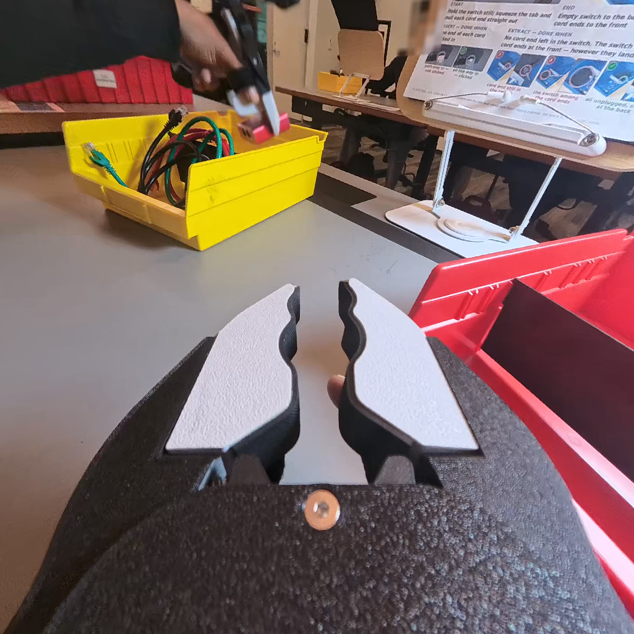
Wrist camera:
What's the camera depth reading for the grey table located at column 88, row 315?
About 26.0 cm

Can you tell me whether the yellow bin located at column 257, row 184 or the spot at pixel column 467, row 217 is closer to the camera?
The yellow bin located at column 257, row 184

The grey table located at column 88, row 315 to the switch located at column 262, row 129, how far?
About 34.3 cm

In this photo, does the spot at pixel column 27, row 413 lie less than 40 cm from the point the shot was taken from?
Yes

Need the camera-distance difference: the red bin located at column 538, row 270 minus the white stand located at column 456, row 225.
About -23.3 cm

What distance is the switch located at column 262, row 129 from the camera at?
About 42.2 cm

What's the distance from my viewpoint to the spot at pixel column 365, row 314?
About 10.4 cm

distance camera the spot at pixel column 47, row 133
About 58.1 cm

